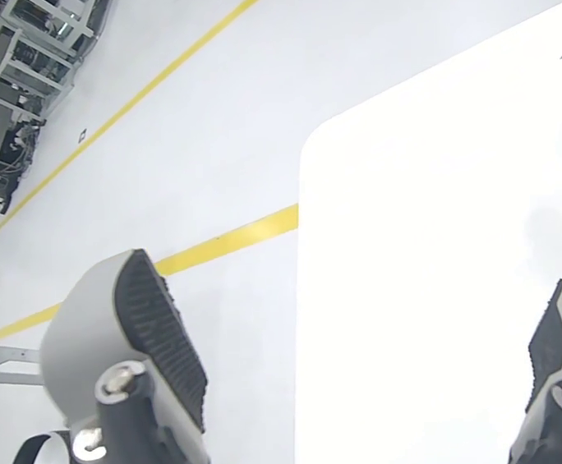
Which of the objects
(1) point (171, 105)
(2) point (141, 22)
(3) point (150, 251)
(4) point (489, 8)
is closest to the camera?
(4) point (489, 8)

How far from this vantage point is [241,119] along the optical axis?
1965 millimetres

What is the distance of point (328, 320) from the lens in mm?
451

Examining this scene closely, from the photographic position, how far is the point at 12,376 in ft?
6.373

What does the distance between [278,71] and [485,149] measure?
1.649m

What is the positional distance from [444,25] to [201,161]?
1287 mm

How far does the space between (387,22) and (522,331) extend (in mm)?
1483

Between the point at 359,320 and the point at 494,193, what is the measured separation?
19.4cm

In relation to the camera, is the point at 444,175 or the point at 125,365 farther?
the point at 444,175

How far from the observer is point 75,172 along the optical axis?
11.282 ft

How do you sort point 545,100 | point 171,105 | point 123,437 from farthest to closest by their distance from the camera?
point 171,105 → point 545,100 → point 123,437

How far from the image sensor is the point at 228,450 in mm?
1348

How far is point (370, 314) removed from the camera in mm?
415

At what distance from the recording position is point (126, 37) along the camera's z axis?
145.07 inches

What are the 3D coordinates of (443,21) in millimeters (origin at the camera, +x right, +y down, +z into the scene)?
(540, -715, 1288)

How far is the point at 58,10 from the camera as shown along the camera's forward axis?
167.82 inches

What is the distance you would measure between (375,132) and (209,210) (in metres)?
1.478

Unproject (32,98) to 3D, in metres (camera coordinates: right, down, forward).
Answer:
(-2.663, -1.427, 4.783)

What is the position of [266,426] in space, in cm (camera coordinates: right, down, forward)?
(-5.2, 63.6, 126.7)

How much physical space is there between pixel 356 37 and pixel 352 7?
0.177m

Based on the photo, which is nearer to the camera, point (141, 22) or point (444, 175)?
point (444, 175)

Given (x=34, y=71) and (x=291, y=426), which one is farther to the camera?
(x=34, y=71)

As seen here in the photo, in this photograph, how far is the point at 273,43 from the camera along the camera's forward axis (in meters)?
1.991
